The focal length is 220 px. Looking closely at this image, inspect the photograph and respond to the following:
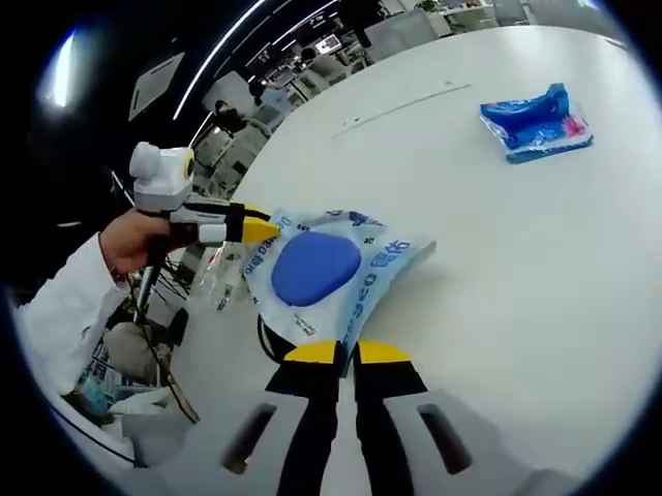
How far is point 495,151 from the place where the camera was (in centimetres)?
16.8

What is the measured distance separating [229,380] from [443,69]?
0.686m

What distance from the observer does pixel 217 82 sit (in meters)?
3.700

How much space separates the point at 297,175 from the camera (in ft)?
1.345

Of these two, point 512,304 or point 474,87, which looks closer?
point 512,304

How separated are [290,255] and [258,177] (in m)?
0.486

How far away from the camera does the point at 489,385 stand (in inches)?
3.45

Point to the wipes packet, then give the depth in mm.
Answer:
(321, 271), 167 mm

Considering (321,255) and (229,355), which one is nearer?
(321,255)

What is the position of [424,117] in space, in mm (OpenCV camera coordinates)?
(121, -183, 268)

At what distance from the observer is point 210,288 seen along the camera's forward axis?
30.3cm

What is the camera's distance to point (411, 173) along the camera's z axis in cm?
22.5

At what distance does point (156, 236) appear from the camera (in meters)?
0.177

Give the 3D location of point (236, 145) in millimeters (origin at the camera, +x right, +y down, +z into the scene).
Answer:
(-2068, -1879, 3614)

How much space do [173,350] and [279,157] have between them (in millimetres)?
630

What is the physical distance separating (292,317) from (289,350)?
51 millimetres

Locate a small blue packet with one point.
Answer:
[535, 119]

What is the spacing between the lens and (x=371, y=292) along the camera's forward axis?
125 millimetres

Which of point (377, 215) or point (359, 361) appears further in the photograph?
point (377, 215)
